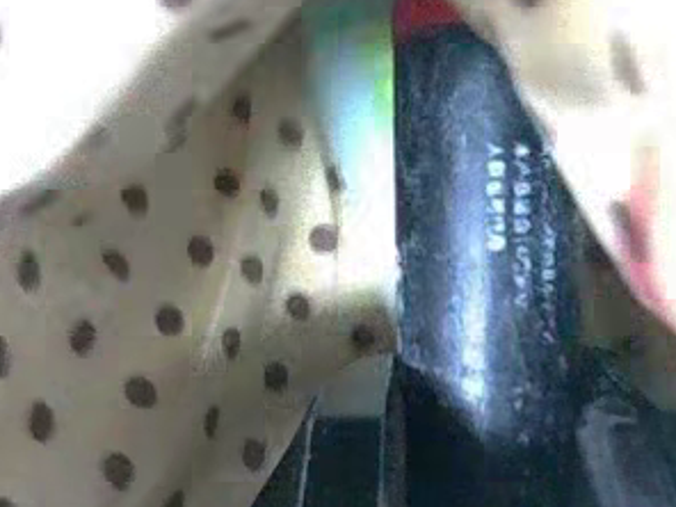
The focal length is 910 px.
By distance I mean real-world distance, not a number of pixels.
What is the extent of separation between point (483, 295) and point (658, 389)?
0.058ft

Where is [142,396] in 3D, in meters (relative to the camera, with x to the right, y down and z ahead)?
(-0.021, 0.015, 0.099)

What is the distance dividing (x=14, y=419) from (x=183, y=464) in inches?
0.93

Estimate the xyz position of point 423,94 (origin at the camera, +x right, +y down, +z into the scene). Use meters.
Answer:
(0.008, -0.014, 0.083)

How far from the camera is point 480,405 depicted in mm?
81

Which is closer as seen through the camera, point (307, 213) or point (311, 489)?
point (311, 489)

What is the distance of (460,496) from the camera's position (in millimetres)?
81

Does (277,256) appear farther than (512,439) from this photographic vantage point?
Yes

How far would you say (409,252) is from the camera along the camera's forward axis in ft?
0.280

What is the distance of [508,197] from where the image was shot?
0.264ft

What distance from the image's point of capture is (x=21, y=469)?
0.081m

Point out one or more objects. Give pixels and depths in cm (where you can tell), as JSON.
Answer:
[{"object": "light green marker", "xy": [348, 60]}, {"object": "dark barrel", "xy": [469, 208], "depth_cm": 8.1}]

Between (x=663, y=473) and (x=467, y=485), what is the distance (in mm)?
19

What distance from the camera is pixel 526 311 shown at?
0.080m

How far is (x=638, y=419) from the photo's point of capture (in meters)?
0.075

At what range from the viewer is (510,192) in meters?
0.080
